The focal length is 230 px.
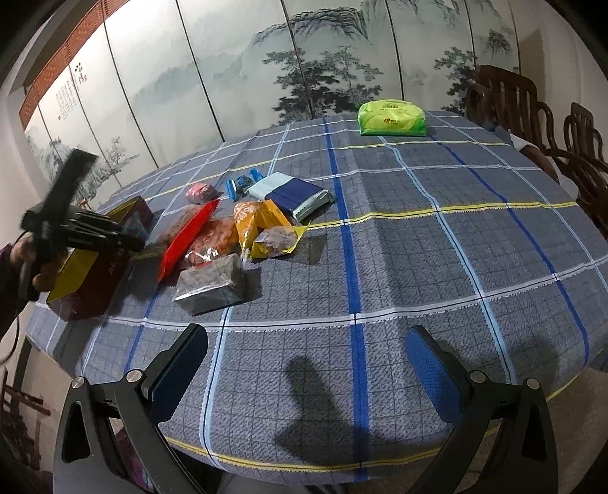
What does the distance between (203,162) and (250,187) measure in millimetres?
329

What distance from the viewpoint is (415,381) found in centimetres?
11.9

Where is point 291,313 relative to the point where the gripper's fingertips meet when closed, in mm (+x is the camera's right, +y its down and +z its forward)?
(-11, 6, 47)

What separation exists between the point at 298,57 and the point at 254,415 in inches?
47.76

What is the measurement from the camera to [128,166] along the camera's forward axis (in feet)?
3.874

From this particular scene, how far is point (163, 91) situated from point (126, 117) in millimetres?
327

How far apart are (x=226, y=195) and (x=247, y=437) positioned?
1.080ft

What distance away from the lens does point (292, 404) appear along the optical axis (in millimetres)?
127

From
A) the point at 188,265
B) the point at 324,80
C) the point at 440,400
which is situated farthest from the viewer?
the point at 324,80

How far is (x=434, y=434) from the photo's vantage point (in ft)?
0.299

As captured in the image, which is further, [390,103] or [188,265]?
[390,103]

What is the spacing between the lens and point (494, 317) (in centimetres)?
12.8

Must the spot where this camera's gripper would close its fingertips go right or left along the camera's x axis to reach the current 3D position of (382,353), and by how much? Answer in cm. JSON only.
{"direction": "right", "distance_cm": 4.9}

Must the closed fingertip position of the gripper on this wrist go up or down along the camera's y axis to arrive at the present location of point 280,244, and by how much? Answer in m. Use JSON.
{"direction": "up", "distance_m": 0.048}

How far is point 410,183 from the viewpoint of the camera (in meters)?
0.264

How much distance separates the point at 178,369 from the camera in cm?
7.4

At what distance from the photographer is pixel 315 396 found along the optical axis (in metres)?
0.128

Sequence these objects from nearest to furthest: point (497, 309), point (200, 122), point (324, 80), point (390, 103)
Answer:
point (497, 309) < point (390, 103) < point (324, 80) < point (200, 122)

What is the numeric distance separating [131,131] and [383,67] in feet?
4.837

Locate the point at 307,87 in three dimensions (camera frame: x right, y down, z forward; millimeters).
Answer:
(10, -806, 899)

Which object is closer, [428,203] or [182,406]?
[182,406]

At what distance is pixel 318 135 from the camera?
469mm

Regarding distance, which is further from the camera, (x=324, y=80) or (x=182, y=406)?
(x=324, y=80)

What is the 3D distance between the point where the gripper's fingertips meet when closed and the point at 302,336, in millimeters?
37

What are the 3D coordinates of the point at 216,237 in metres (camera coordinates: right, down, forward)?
(-0.094, -0.021, 0.234)

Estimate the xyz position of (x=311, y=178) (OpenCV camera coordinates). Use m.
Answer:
(0.008, -0.113, 0.323)

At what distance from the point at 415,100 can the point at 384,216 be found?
46.15 inches
